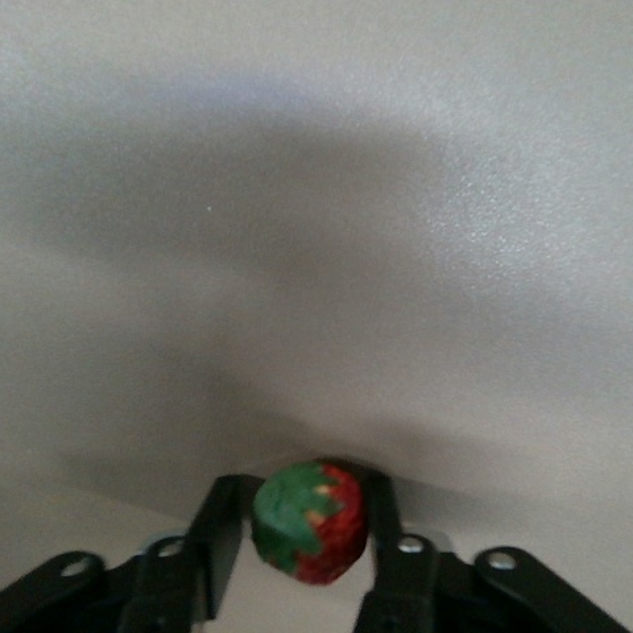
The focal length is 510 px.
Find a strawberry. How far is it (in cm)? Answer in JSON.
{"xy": [310, 521], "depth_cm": 12.1}
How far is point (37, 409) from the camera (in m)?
0.146
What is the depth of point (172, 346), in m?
0.140
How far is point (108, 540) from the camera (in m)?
0.155
